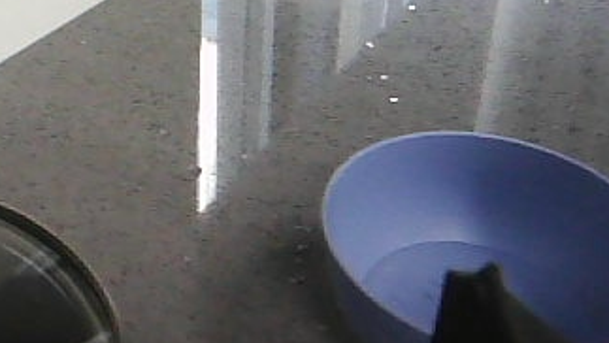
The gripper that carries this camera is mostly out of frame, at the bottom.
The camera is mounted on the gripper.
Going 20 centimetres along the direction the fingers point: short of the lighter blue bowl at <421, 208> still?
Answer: Yes.
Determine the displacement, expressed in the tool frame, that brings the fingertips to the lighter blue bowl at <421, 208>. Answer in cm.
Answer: 11.6 centimetres right, then 16.2 centimetres down, then 32.1 centimetres forward.
